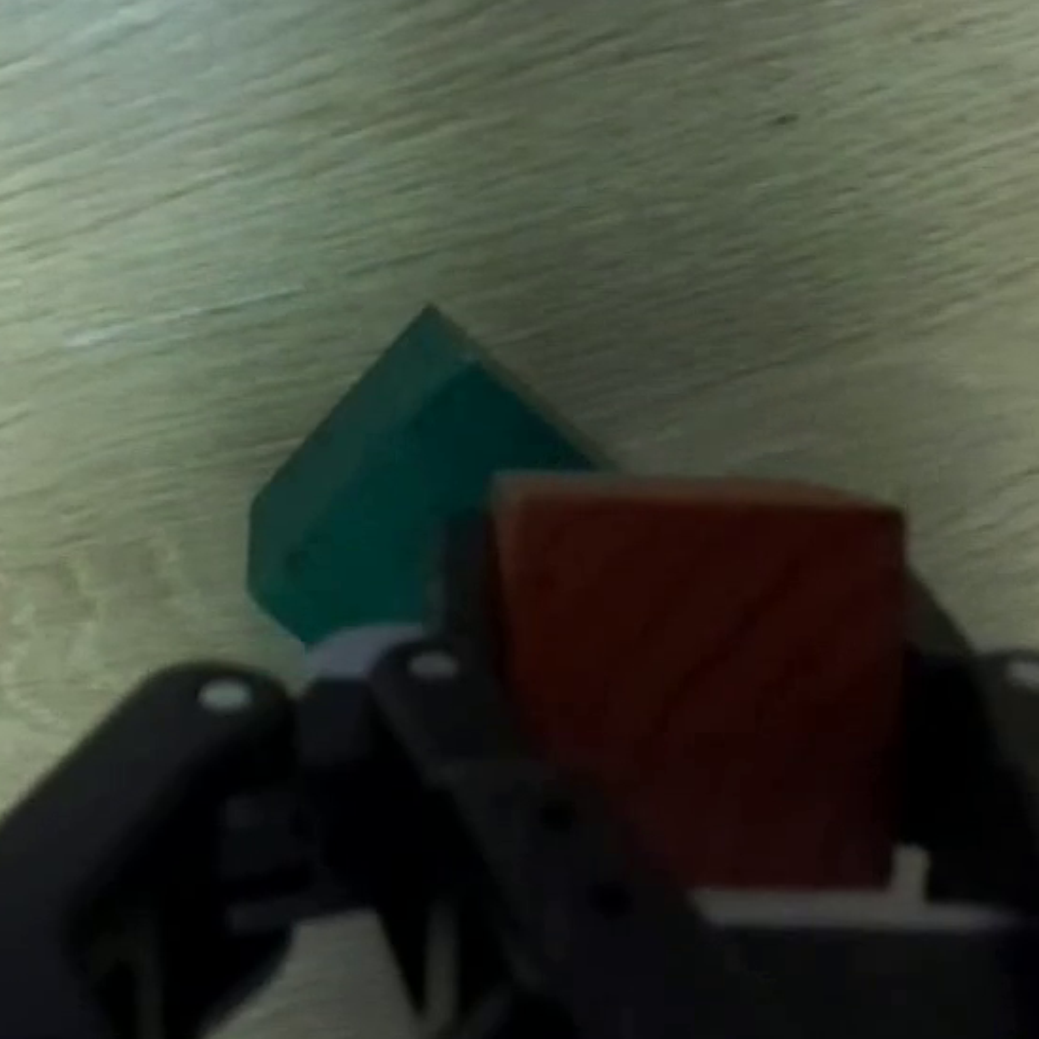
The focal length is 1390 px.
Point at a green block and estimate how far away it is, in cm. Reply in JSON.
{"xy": [409, 483], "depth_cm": 21.2}
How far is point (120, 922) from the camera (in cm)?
9.5
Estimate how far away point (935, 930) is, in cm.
9.6
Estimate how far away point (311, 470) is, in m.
0.237
